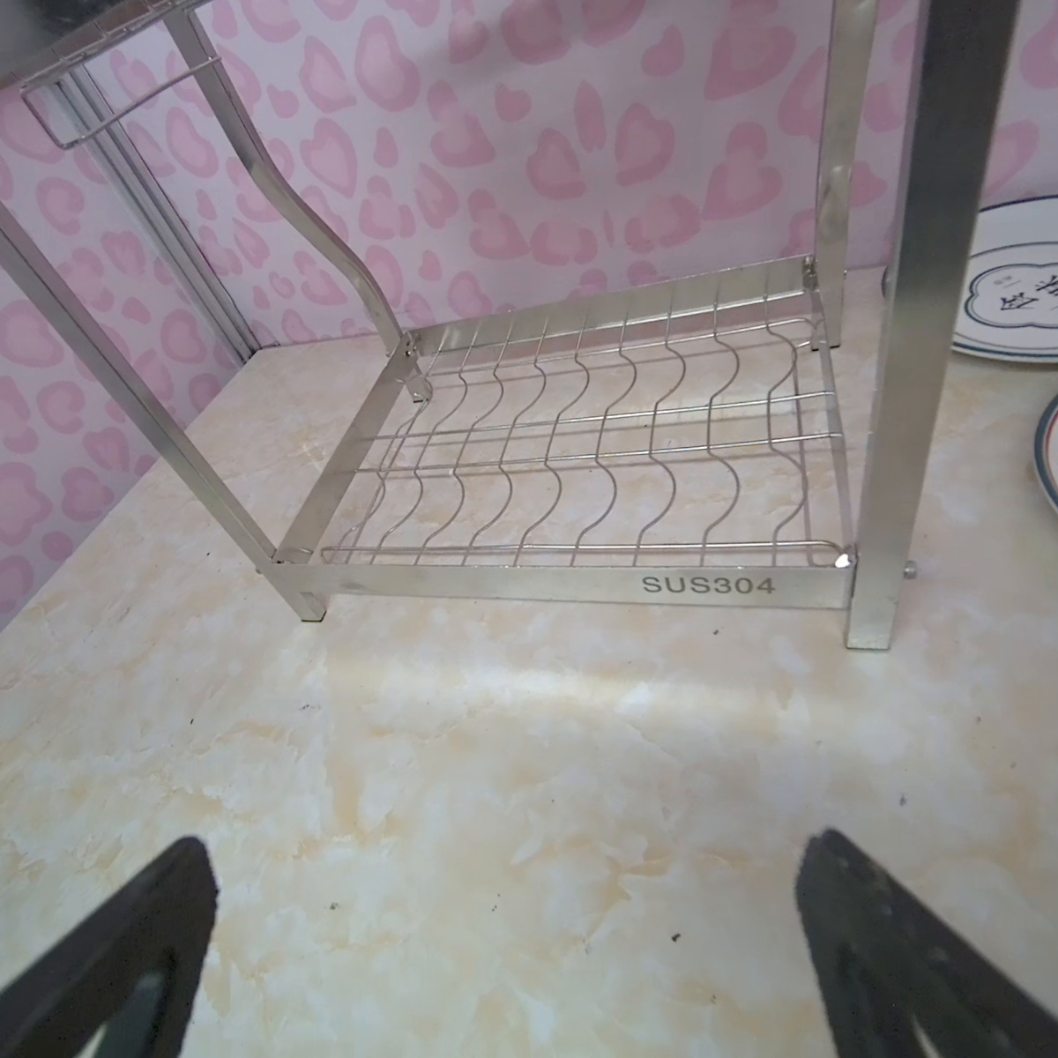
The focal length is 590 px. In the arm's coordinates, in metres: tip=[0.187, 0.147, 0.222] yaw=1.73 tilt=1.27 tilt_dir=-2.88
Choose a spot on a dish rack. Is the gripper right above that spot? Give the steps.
Dish rack: pixel (597, 450)
Going straight down, the gripper lands at: (676, 1048)
Offset right in the picture ≈ 0.015 m (measured parallel to the ground, though from here the point appears left of the landing spot)
Offset up in the picture ≈ 0.353 m
Picture right, in the arm's axes = (cos(yaw), sin(yaw)) = (cos(1.73), sin(1.73)) = (-0.159, 0.987)
Picture up, in the arm's axes = (-sin(yaw), cos(yaw)) = (-0.987, -0.159)
Move = offset right × picture right + offset up × picture up = 0.015 × (-0.159, 0.987) + 0.353 × (-0.987, -0.159) = (-0.351, -0.041) m
Goal = tip + move = (0.187, 0.147) + (-0.351, -0.041) = (-0.164, 0.106) m
Distance to move = √((-0.351)² + (-0.041)²) = 0.353 m
Lined up (within 0.02 m)? 0.353 ≥ 0.02, so no
